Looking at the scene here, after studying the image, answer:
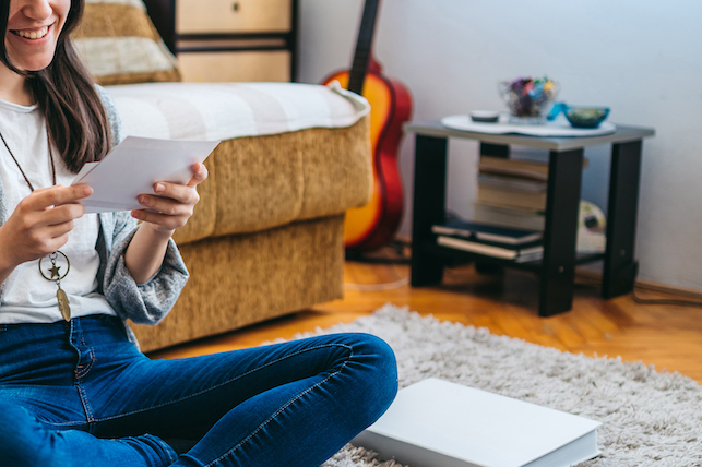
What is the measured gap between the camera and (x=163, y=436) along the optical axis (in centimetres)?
125

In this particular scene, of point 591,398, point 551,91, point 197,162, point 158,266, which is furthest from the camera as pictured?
point 551,91

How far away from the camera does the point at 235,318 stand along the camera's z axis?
2.00 metres

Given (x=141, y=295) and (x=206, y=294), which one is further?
(x=206, y=294)

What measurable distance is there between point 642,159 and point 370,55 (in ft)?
2.49

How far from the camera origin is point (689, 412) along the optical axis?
1.66 meters

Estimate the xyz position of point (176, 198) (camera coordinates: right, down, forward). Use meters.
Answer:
(-0.20, -0.04, 1.14)

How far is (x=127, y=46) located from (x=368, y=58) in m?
0.77

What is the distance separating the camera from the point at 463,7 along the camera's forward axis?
2.81 meters

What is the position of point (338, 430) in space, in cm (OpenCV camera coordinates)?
(-2, 24, 120)

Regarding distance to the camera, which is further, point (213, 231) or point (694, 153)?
point (694, 153)

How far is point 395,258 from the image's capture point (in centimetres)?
279

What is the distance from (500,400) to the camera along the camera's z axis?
1.56 m

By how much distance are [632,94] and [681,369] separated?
2.80 ft

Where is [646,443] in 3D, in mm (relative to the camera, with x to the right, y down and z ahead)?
(434, 311, 1531)

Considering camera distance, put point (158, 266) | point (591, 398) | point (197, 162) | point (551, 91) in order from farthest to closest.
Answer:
point (551, 91) > point (591, 398) > point (158, 266) > point (197, 162)

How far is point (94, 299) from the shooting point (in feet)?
4.16

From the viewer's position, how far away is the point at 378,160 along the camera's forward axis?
277 centimetres

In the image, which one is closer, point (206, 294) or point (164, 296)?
point (164, 296)

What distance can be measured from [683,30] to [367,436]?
4.83 ft

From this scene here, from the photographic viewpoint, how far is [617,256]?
97.3 inches

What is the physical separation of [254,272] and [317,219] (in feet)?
0.72

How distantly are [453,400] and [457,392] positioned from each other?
41mm
